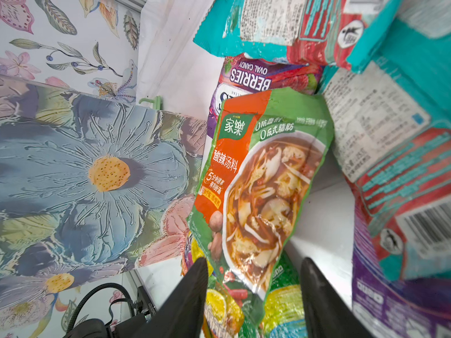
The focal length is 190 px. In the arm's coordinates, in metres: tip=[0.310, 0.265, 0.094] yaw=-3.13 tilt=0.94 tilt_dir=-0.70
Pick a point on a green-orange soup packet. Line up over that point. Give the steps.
Green-orange soup packet: at (266, 175)
Where the gripper would land: (284, 251)
Offset right in the image ≈ -0.017 m
Offset up in the image ≈ 0.043 m
Image right, in the arm's axes = (cos(yaw), sin(yaw)) = (cos(-3.13), sin(-3.13)) = (-1.000, -0.012)
Image up, in the arm's axes = (-sin(yaw), cos(yaw)) = (0.012, -1.000)
Move = offset right × image right + offset up × image up = -0.017 × (-1.000, -0.012) + 0.043 × (0.012, -1.000) = (0.018, -0.043) m
Goal = tip + move = (0.310, 0.265) + (0.018, -0.043) = (0.328, 0.222) m
Length of the move = √(0.018² + (-0.043)²) = 0.047 m
Lined up already (within 0.02 m)? 0.047 ≥ 0.02, so no
